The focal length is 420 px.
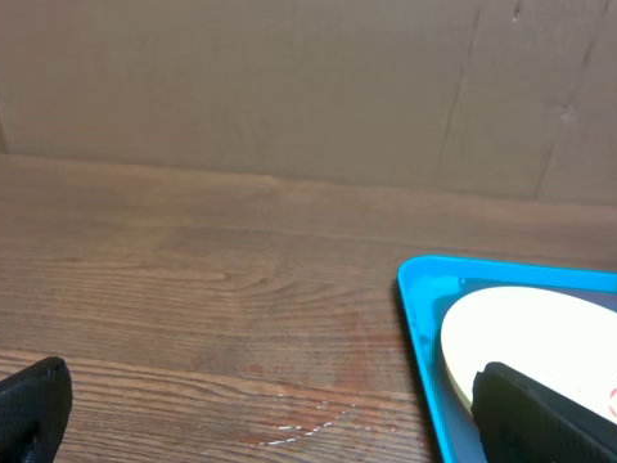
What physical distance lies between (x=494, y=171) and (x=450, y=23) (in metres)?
0.213

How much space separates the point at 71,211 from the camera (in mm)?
479

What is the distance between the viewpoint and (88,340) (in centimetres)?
31.0

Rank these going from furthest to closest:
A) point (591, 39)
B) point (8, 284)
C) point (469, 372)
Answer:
1. point (591, 39)
2. point (8, 284)
3. point (469, 372)

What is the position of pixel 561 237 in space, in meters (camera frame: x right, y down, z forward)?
(0.302, 0.007, 0.524)

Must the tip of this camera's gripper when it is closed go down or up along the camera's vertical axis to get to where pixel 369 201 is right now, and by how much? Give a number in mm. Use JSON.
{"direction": "up", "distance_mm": 75}

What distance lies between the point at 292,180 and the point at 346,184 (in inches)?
3.08

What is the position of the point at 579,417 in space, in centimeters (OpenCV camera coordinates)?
(4.4, 3.0, 7.1)

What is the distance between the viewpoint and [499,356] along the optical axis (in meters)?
0.331

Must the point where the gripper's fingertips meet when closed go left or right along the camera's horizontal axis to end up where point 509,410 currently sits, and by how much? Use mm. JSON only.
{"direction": "right", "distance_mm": 49}

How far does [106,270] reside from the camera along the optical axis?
0.387 m

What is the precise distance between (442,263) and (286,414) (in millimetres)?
232

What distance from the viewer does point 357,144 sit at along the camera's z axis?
60.3 centimetres

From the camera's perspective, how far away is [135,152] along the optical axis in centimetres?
61.8

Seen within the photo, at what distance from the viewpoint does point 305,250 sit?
451 mm

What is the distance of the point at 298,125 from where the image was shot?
1.943ft

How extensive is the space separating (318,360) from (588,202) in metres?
0.515

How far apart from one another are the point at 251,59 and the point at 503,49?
1.046 feet

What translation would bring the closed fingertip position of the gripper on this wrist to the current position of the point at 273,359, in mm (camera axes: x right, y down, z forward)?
(-19, 63, 220)

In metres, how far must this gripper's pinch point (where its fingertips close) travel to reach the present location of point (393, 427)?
0.213

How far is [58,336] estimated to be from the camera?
310mm

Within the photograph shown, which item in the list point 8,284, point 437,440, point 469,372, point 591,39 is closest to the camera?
point 437,440

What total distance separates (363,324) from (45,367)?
29.8 cm

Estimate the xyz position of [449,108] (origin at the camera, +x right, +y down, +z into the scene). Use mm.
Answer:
(187, -165, 576)

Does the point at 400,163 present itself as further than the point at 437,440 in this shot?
Yes

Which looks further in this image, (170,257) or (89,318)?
(170,257)
